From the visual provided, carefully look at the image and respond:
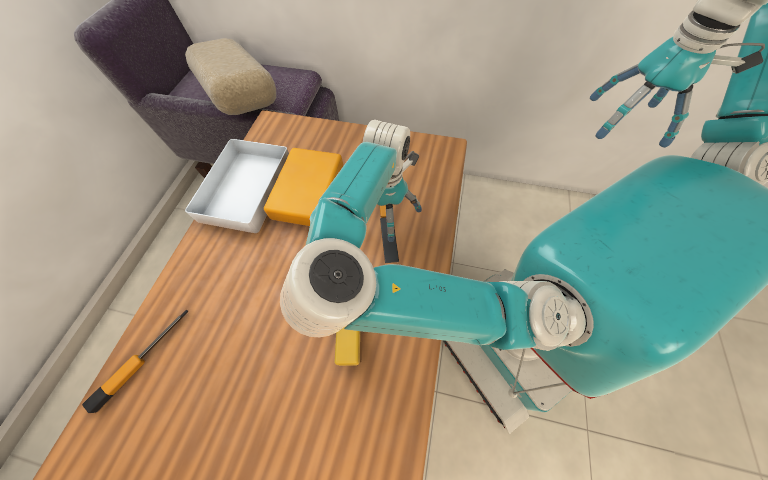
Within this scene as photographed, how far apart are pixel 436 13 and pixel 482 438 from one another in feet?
5.33

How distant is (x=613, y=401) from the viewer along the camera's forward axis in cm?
117.0

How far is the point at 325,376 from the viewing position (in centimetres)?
58.6

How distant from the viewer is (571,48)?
104.6 cm

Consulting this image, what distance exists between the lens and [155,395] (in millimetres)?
578

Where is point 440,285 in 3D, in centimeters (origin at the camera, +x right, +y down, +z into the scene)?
(7.0, 5.6, 35.3)

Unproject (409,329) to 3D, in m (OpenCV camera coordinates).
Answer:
(0.030, 0.106, 0.339)

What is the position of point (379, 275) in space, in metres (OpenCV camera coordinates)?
(-0.005, 0.040, 0.324)

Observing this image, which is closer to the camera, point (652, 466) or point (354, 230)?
point (354, 230)

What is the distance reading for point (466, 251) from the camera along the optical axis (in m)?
1.50

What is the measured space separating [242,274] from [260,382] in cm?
25.2

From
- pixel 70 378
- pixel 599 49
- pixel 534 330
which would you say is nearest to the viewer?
pixel 534 330

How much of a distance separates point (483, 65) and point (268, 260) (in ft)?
3.71

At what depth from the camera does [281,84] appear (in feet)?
4.32

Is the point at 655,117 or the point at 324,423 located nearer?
the point at 324,423

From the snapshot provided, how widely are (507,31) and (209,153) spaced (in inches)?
55.55

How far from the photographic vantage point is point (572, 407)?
3.818 feet

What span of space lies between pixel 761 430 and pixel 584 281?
1.53 meters

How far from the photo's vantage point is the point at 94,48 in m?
1.03

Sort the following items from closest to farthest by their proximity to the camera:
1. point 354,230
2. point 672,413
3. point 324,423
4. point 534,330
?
point 354,230
point 534,330
point 324,423
point 672,413

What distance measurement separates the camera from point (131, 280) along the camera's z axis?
146.8 centimetres

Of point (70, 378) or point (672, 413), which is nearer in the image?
point (672, 413)

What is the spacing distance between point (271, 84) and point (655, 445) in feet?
6.63
